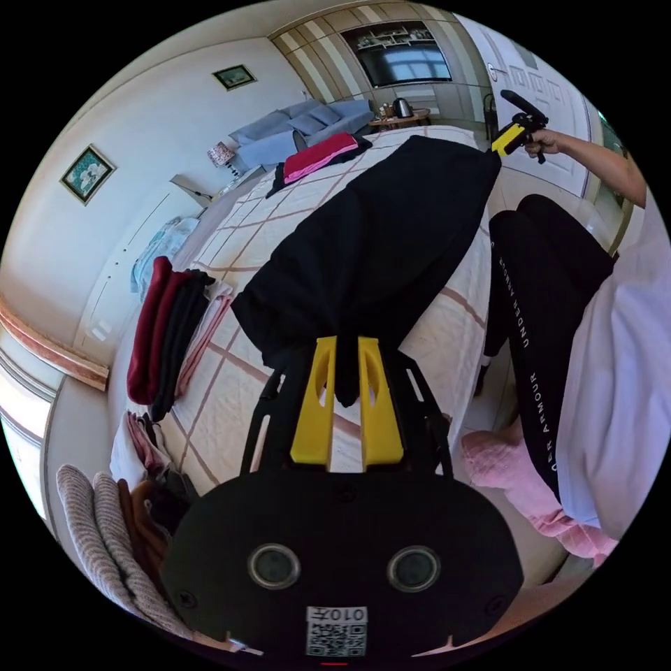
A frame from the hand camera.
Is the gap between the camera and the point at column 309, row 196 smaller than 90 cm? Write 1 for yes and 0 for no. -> 1
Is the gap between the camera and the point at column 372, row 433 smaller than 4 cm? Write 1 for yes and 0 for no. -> 0
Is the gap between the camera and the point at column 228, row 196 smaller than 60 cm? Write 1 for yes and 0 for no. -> 0
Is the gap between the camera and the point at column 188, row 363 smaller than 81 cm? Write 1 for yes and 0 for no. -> 1
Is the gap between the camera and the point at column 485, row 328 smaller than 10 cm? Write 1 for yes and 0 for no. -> 0
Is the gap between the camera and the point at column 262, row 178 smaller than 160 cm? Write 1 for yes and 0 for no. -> 1
